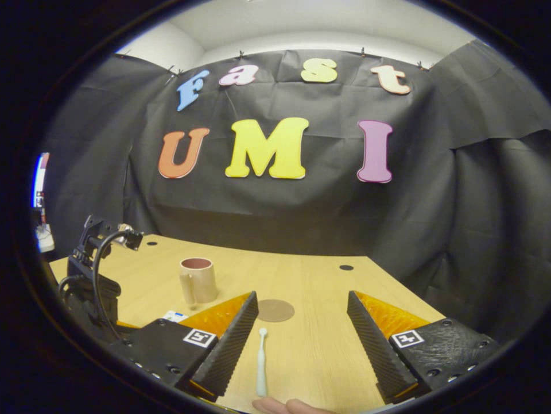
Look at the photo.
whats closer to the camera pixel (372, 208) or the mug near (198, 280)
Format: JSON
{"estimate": "mug near (198, 280)"}

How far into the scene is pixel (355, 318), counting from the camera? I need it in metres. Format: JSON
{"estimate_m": 0.104}

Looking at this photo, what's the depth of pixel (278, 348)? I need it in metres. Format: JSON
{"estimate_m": 0.222}

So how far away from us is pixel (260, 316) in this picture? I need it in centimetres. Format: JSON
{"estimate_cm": 32.3}

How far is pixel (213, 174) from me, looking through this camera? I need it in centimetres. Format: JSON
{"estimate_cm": 80.0}

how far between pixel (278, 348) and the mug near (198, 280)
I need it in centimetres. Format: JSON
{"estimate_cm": 22.5}

